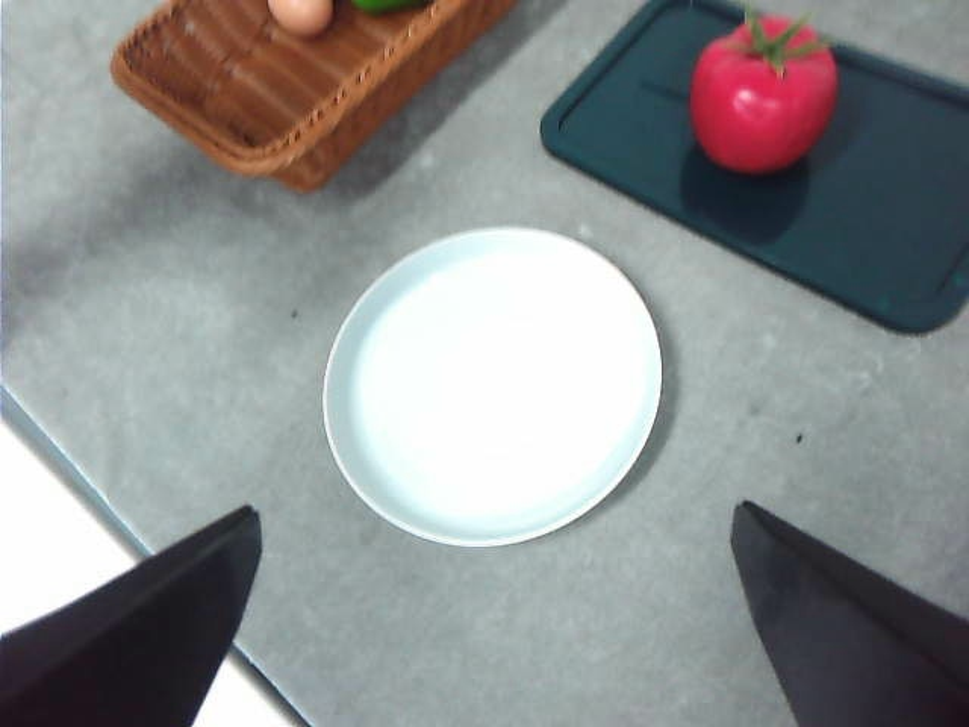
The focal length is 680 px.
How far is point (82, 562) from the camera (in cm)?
38.9
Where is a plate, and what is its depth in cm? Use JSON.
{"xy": [492, 383], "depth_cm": 38.4}
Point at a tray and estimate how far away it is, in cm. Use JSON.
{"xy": [878, 197], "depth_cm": 38.9}
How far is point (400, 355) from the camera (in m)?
0.401
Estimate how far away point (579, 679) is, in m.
0.317
